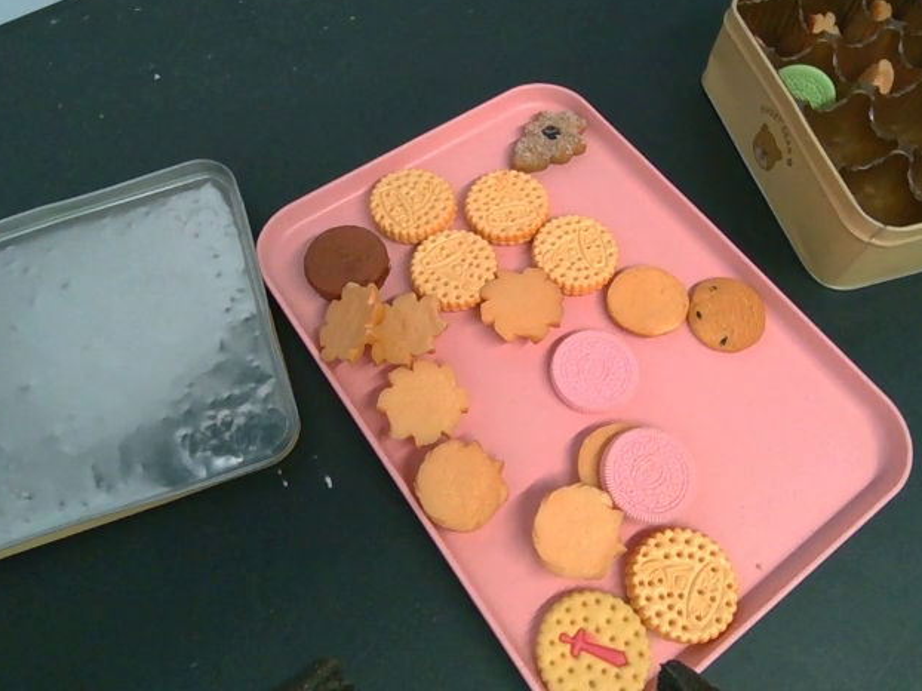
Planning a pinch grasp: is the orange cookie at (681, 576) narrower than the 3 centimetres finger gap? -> No
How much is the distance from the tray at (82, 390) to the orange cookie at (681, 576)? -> Close to 29.9 centimetres.
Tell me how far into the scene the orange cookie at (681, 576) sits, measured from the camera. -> Around 27.8 centimetres.
